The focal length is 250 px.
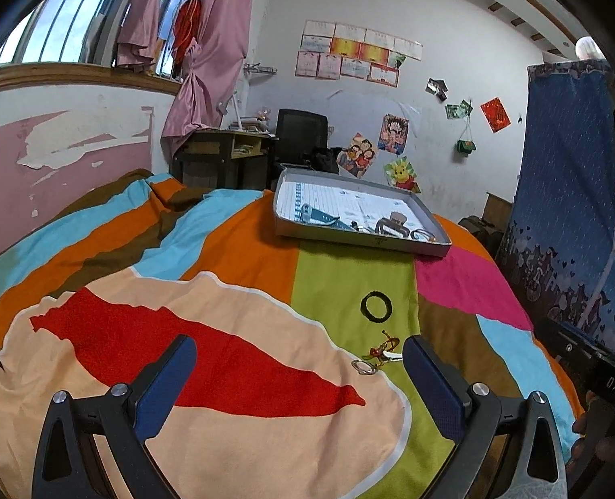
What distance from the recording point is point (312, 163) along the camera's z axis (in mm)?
1780

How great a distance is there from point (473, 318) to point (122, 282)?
598 millimetres

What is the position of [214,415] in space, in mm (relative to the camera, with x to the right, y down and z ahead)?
(-82, 146, 172)

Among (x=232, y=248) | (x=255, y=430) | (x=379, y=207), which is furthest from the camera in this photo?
(x=379, y=207)

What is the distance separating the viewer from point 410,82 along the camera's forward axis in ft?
5.923

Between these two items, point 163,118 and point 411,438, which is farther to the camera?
point 163,118

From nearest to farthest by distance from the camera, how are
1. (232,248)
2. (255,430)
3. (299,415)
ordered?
(255,430)
(299,415)
(232,248)

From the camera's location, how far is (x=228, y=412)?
179 millimetres

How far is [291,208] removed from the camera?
0.485 metres

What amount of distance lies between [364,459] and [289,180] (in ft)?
1.883

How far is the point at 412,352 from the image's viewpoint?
0.094 metres

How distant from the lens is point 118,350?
195 mm

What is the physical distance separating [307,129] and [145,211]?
1.600 meters

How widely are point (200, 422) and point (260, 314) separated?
0.153 meters

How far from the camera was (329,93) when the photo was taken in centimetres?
195.2

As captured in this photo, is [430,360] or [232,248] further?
[232,248]

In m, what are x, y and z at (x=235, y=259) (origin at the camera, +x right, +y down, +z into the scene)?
(-0.109, 0.015, 0.367)

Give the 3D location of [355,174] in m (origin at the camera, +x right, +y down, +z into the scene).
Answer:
(0.447, -0.706, 2.226)

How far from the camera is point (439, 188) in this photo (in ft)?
7.073

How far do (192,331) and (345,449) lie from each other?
204mm

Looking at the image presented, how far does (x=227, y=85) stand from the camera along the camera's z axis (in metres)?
1.415

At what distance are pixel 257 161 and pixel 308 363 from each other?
2.232 metres
